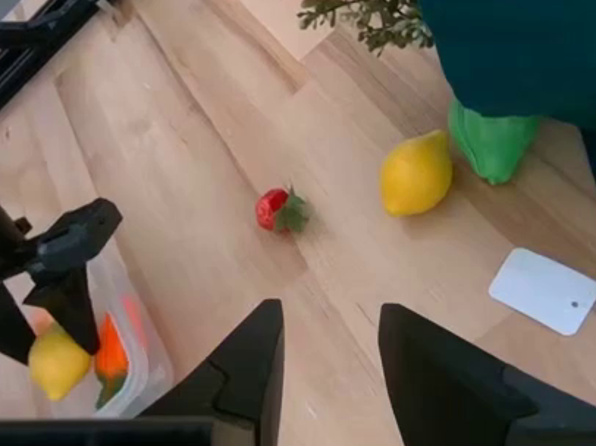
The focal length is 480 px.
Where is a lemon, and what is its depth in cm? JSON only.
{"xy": [417, 165], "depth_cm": 28.8}
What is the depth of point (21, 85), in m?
0.618
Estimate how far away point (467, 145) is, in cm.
29.1
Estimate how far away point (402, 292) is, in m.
0.305
